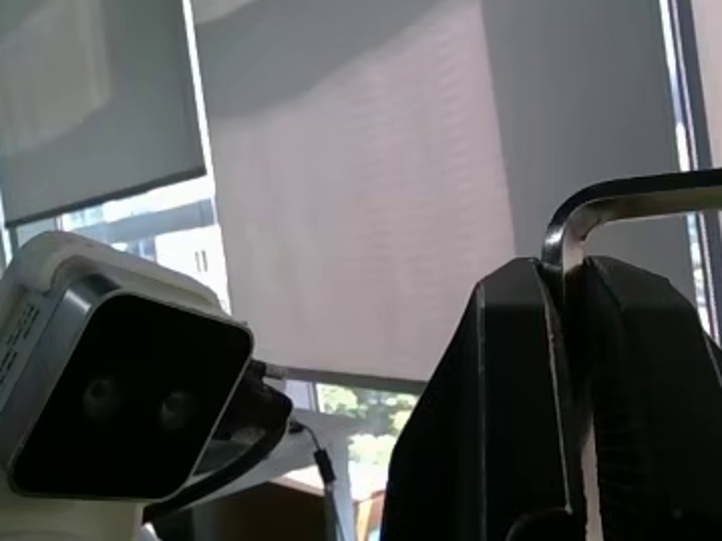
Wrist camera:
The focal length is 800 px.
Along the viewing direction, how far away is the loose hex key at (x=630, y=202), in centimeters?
9.6 cm
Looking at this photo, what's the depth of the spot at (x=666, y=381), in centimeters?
6.7 cm
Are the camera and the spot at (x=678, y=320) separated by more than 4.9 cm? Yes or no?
yes
